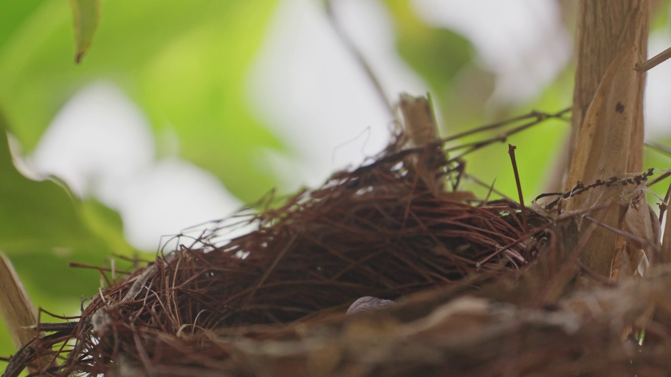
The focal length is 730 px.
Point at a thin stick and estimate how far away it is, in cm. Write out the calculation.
Pixel: (519, 187)
Opposite edges: (510, 144), (527, 232)
Size in the image = √((527 − 510)² + (232 − 144)²) = 90 px
Actual size ≈ 2.2 cm
Distance = focal length × actual size ÷ size in the image = 730 × 2.2 ÷ 90 = 17.8 cm
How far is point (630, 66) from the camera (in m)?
0.174
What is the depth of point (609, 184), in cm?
17.1
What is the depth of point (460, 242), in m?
0.211
